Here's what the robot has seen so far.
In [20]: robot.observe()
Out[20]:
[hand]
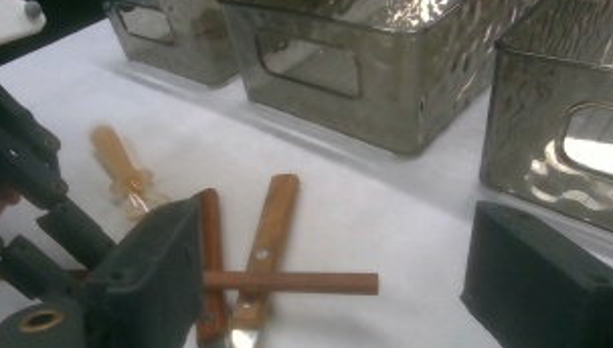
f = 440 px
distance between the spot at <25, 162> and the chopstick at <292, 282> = 13.2 cm
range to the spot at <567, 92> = 17.5 cm
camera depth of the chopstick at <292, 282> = 17.9 cm
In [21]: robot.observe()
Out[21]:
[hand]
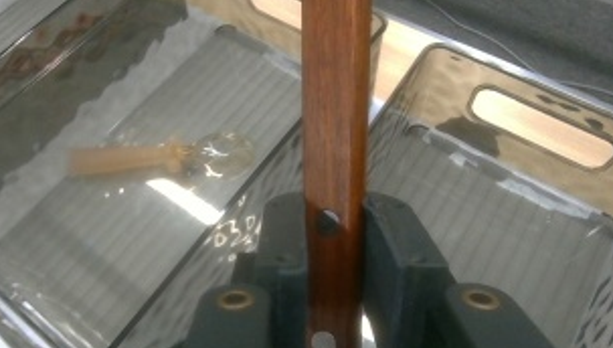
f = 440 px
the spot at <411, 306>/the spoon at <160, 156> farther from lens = the spoon at <160, 156>
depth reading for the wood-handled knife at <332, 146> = 8.7 cm
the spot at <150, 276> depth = 27.5 cm
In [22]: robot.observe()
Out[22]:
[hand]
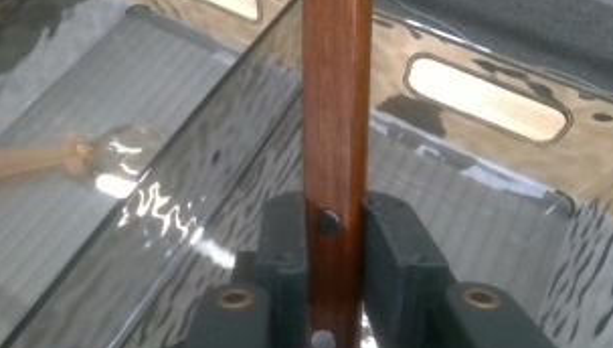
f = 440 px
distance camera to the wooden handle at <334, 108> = 8.6 cm
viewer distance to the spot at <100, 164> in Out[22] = 26.9 cm
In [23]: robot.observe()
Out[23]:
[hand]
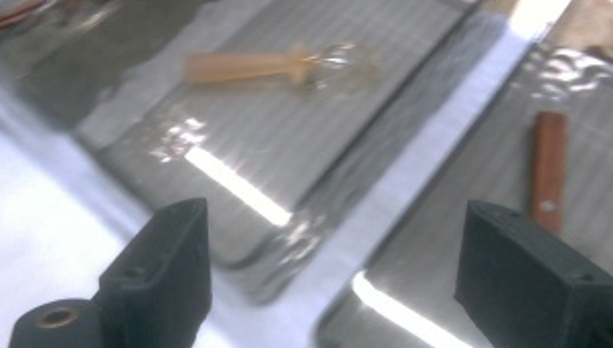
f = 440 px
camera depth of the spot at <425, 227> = 24.4 cm
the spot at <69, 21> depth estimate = 26.3 cm
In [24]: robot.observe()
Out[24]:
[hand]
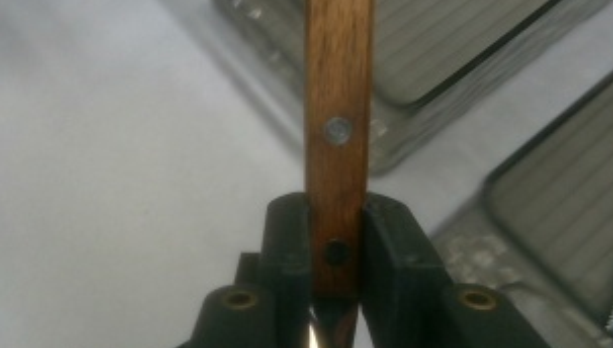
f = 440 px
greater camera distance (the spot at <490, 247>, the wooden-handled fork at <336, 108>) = the spot at <490, 247>
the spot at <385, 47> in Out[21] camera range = 36.5 cm
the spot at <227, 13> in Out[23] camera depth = 32.7 cm
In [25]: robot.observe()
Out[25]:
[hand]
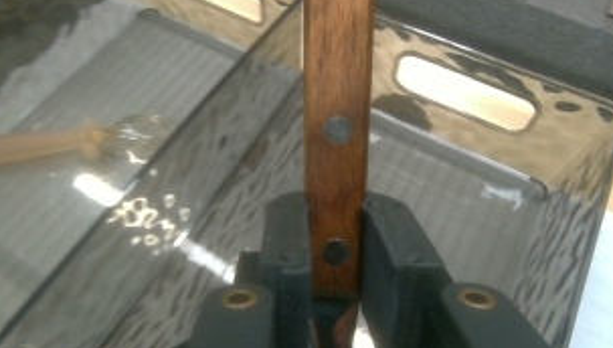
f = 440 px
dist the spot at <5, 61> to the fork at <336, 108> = 29.9 cm
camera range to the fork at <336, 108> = 8.2 cm
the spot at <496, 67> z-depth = 23.8 cm
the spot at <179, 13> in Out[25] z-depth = 35.4 cm
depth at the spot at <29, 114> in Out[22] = 28.8 cm
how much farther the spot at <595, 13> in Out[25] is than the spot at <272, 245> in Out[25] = 138.7 cm
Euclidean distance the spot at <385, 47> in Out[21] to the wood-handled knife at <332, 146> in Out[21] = 30.0 cm
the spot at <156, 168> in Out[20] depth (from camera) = 29.2 cm
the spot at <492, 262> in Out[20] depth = 8.9 cm
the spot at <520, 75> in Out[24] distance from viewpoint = 24.6 cm
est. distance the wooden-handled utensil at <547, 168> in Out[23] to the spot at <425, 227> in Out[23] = 7.4 cm
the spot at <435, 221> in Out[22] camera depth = 25.4 cm
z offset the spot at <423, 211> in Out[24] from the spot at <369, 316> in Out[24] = 13.9 cm
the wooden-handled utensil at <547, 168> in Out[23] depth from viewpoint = 24.5 cm
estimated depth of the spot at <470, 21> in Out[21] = 137.3 cm
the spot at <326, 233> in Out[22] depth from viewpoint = 8.8 cm
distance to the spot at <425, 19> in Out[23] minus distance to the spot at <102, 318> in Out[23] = 25.4 cm
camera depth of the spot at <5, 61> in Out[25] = 28.9 cm
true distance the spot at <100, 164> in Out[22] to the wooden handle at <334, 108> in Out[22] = 22.6 cm
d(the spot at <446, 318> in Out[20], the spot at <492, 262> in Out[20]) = 10.2 cm
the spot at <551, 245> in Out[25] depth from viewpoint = 22.7 cm
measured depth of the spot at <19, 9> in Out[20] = 16.6 cm
